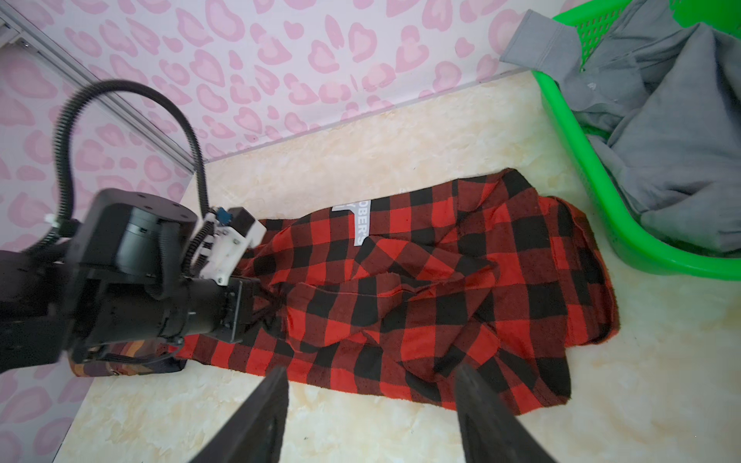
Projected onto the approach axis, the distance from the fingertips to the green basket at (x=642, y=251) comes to 12.3 centimeters.
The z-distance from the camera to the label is 44.4 centimeters.
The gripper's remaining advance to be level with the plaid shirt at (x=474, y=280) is 19.7 centimeters.
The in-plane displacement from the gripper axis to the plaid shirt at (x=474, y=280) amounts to 13.4 centimeters to the right and 10.5 centimeters down.
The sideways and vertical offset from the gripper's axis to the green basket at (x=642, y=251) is 23.2 centimeters to the right and 2.3 centimeters down.
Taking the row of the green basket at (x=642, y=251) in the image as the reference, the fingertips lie below it.
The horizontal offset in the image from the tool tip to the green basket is 23.2 centimeters to the right.
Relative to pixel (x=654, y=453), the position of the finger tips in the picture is higher.
